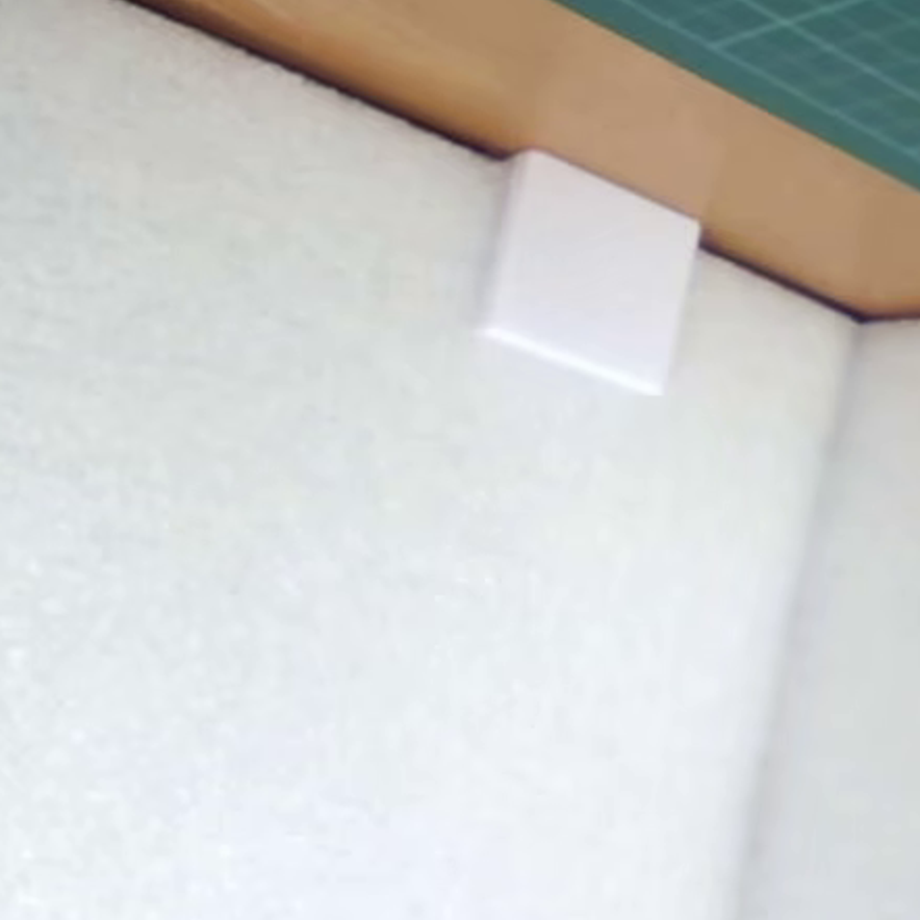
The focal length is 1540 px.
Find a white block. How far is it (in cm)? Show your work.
Pixel: (594, 244)
Opposite edges: (554, 361), (618, 187)
Span in pixels = sqrt((618 - 554)^2 + (361 - 187)^2) = 185 px
True span: about 6.7 cm
Distance = focal length * true span / span in pixels = 1540 * 6.7 / 185 = 55.8 cm
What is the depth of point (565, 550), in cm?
54.6
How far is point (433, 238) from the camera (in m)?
0.521
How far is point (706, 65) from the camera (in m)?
0.423
